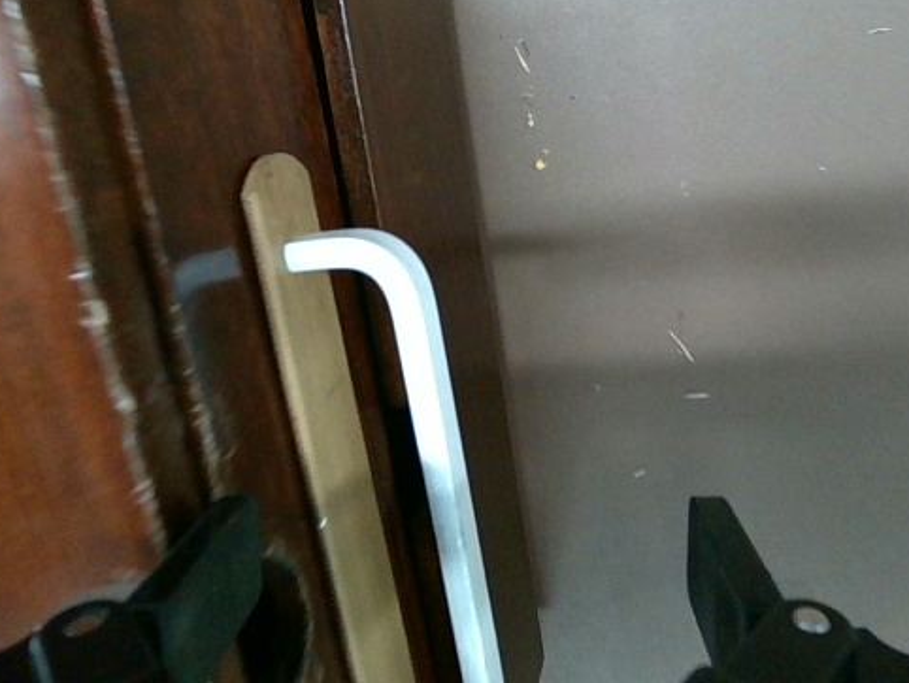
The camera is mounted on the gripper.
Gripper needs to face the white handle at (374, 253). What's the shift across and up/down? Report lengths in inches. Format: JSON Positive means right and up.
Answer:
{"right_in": -0.9, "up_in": 2.3}
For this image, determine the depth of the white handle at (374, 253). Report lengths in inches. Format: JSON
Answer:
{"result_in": 6.5}
